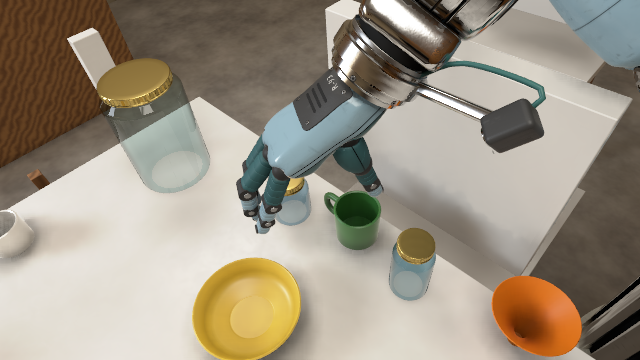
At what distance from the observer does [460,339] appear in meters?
0.57

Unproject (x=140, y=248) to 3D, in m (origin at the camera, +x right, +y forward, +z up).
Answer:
(-0.314, 0.711, -0.120)

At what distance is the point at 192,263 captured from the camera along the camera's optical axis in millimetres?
684

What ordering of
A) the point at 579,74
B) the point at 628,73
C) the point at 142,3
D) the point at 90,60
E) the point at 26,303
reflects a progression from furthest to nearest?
the point at 142,3 > the point at 628,73 > the point at 579,74 > the point at 90,60 > the point at 26,303

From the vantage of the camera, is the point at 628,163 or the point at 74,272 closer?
the point at 74,272

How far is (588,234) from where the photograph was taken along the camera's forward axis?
4.965ft

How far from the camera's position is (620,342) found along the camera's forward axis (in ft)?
2.03

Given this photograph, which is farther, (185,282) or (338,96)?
(185,282)

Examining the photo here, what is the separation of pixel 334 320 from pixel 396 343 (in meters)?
0.09

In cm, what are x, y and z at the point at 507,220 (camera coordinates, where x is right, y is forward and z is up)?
(30.0, 65.1, -6.5)

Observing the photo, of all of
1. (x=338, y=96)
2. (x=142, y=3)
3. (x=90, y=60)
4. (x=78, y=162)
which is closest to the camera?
(x=338, y=96)

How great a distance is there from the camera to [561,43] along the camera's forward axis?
1.47 m

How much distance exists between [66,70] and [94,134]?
1.072ft

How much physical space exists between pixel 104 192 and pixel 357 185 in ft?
1.97

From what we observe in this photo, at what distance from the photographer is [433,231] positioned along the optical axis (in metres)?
0.98

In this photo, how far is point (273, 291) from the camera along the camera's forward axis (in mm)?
627

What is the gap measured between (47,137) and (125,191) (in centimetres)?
161.4

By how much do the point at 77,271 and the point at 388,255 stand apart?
20.65 inches

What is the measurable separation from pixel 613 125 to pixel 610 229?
133.6 cm

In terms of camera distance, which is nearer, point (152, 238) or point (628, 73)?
point (152, 238)

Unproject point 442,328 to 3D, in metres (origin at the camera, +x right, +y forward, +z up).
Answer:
(0.176, 0.585, -0.214)

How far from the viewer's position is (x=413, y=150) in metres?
0.71

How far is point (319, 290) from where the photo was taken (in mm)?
636
